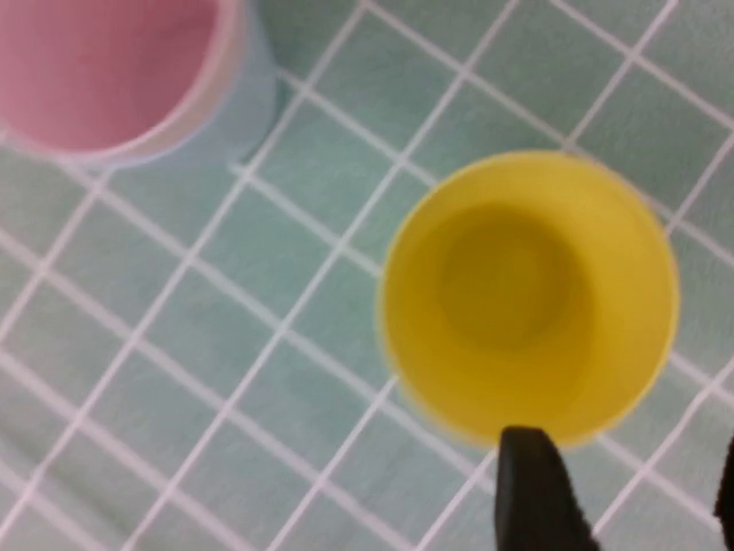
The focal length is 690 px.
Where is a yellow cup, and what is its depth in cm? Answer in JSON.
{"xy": [528, 293], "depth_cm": 27.6}
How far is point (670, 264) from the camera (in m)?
0.191
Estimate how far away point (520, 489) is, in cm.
8.8
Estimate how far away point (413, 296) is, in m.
0.248
